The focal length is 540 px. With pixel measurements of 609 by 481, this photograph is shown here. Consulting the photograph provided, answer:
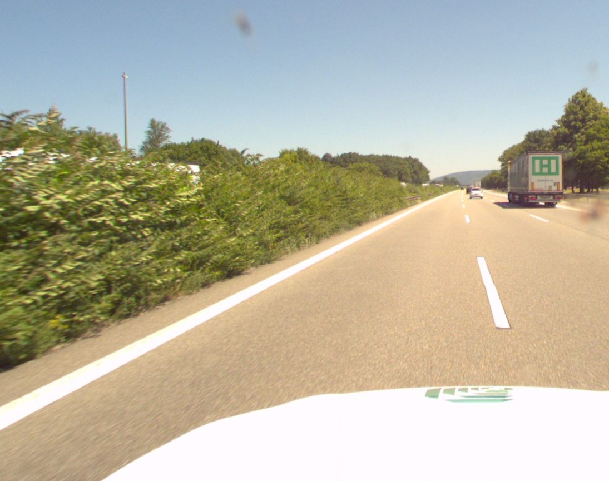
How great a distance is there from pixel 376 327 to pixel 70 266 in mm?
3209

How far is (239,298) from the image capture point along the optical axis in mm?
8220

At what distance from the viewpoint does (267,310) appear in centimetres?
748

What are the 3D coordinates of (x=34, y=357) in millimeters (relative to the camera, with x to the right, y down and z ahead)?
(-2334, 1026, 6104)

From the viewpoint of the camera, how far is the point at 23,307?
591cm

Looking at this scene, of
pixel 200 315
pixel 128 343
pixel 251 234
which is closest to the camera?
pixel 128 343

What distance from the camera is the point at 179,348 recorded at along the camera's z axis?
19.5 ft

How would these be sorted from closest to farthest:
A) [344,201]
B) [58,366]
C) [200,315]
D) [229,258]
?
[58,366]
[200,315]
[229,258]
[344,201]

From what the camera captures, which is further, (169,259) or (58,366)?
(169,259)

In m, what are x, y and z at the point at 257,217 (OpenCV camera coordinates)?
(-0.86, -0.53, 12.47)

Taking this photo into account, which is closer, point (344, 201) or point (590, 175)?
point (344, 201)

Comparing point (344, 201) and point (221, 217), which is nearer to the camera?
point (221, 217)

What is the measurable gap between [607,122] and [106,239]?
254 ft

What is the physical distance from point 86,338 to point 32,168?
1950mm

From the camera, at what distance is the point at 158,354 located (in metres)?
5.80

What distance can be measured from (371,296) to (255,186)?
5.98m

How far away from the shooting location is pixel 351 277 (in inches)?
376

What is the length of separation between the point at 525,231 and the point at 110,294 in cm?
1373

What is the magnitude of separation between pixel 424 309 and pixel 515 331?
1.48 metres

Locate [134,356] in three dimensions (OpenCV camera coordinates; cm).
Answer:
(-145, 103, 584)

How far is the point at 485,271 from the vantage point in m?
9.37

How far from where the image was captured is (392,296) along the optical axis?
25.4 feet

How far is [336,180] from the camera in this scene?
2069cm
